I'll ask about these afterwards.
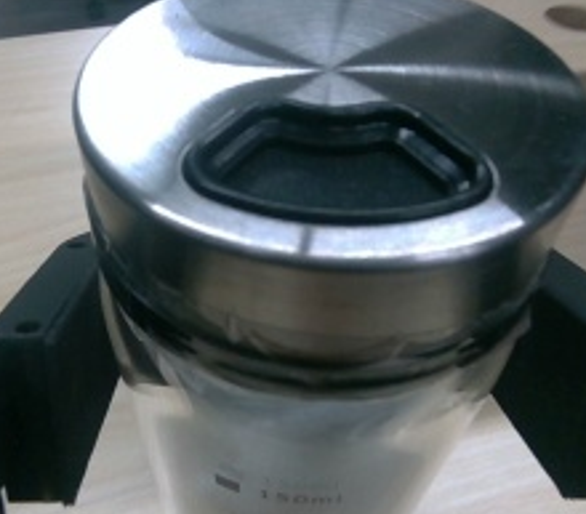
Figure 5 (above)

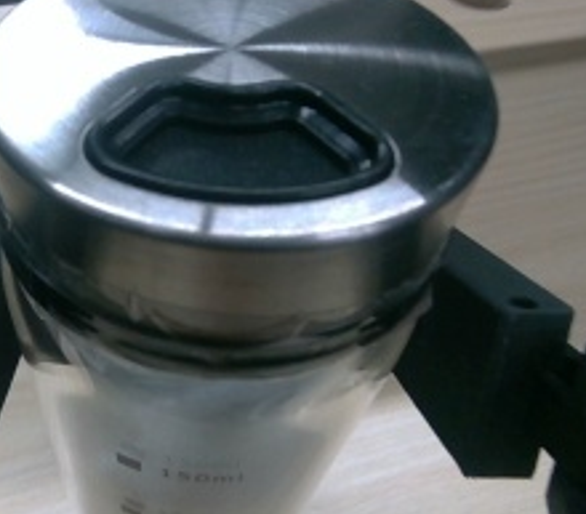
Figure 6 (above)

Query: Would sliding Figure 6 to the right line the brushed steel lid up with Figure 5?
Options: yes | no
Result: yes
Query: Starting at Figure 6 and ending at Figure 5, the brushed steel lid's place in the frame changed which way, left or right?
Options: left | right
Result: right
